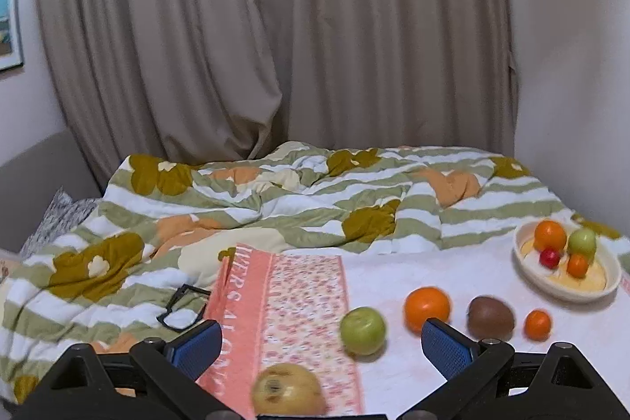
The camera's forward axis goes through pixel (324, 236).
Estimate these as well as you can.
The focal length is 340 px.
What would the coordinates of the small tangerine be in the camera's reference frame (x right, y down, z forward), in centimeters? -> (25.6, 9.0, 32.9)
What are the camera-frame x, y, z coordinates of the brown kiwi, in centimeters? The axes are x right, y down, z forward. -> (19.4, 7.9, 34.1)
What is the position of the green apple in centimeters, measured from the camera along the axes x right, y down, z forward? -> (4.4, 8.6, 34.3)
